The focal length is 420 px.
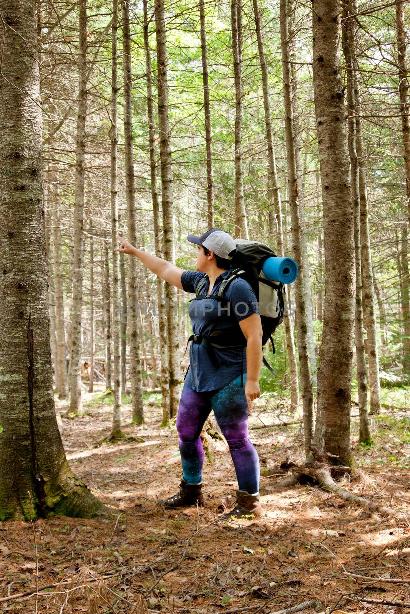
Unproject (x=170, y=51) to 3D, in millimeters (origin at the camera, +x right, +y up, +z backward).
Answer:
(-920, 6791, -11258)

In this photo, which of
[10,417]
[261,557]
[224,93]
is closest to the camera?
[261,557]

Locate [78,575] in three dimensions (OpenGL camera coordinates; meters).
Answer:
(-0.74, -1.58, -2.48)

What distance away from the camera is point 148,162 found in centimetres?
1494

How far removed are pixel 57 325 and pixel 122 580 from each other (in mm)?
13767

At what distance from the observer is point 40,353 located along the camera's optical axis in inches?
139

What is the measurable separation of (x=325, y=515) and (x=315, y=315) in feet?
95.9

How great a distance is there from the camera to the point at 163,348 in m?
9.73

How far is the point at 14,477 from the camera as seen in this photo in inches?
131

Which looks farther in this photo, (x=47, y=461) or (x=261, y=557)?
(x=47, y=461)

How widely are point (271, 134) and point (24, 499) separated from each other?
9498 mm

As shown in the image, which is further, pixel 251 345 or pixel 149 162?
pixel 149 162

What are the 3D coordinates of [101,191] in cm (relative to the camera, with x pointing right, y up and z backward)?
(-349, 391, -1427)

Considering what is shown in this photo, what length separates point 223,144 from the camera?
1407 cm

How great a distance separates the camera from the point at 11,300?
3.44 metres

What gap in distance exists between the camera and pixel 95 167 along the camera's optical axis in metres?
11.0

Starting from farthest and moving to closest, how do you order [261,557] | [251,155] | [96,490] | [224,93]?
[224,93], [251,155], [96,490], [261,557]

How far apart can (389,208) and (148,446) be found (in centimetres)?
1195

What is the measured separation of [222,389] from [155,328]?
2144 centimetres

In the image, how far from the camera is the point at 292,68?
748 centimetres

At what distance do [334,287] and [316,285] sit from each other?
1737cm

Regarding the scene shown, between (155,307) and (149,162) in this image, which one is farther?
(155,307)

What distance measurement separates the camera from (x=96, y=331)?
1503 inches
